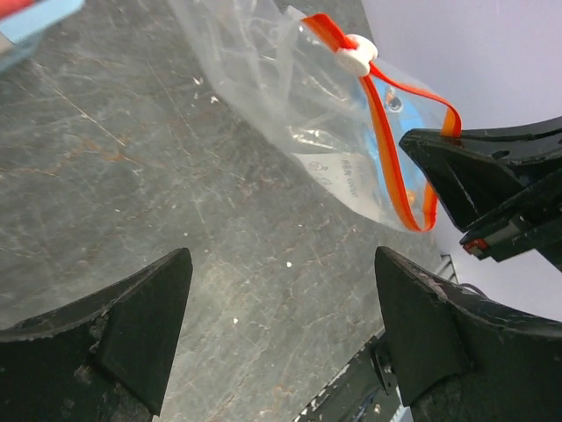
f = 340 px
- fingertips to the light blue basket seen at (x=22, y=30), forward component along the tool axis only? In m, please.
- 0.104 m
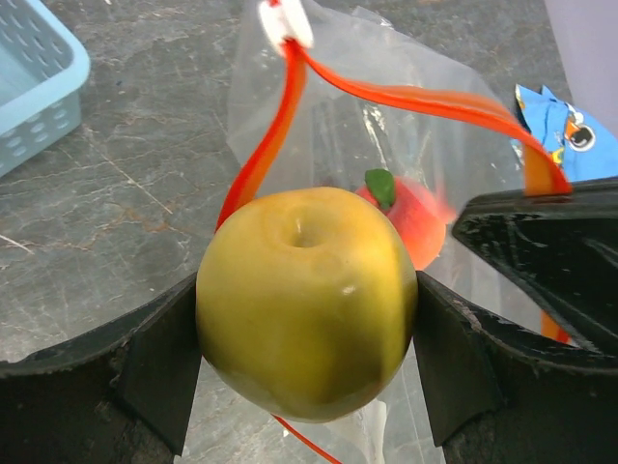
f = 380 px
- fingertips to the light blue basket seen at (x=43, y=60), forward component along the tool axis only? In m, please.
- 0.144 m
